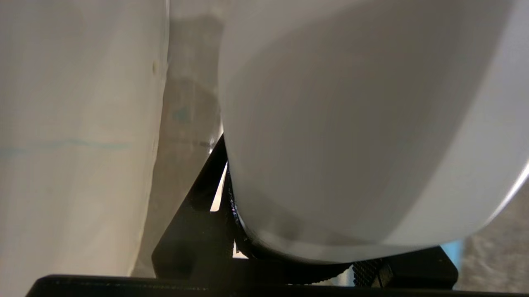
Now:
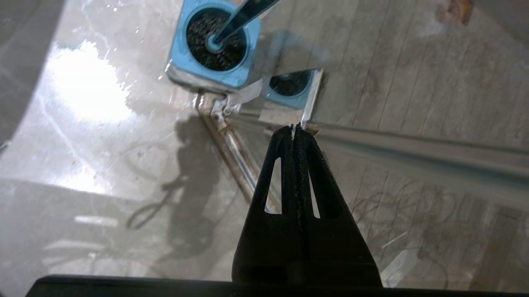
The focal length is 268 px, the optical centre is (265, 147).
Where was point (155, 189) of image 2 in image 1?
out of view
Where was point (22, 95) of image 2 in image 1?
out of view
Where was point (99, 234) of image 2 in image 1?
out of view
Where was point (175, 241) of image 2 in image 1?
out of view
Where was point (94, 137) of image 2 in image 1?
out of view
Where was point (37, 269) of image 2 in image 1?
out of view
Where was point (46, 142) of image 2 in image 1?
out of view
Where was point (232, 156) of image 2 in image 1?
out of view
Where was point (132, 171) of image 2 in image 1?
out of view
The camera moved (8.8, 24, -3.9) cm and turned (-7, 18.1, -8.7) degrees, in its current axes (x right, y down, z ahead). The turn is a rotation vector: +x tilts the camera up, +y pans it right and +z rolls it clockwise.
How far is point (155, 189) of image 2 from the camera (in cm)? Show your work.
Match in image 1: out of view, so can't triangulate
Depth by eye ≈ 48.9 cm
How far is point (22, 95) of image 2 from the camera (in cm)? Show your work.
Match in image 1: out of view, so can't triangulate
Depth by eye ≈ 39.5 cm
